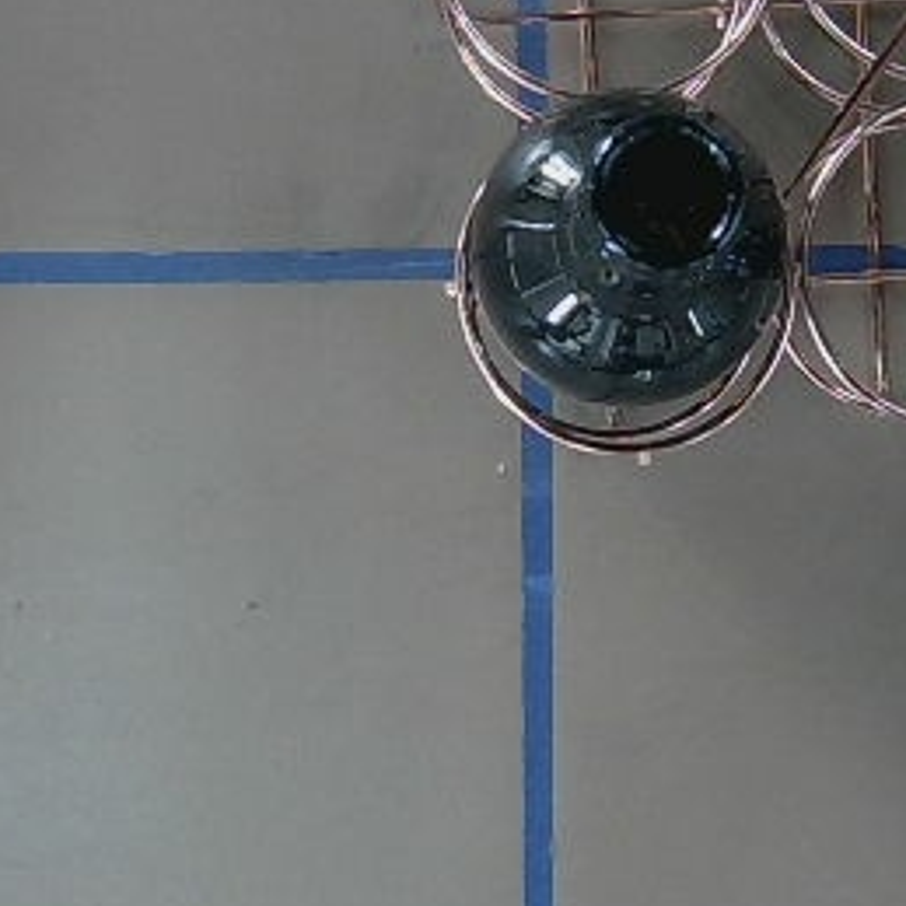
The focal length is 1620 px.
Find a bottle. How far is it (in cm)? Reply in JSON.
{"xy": [627, 229], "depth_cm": 26.6}
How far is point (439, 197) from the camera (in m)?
0.519
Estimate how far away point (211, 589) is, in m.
0.526
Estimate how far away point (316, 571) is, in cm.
52.7
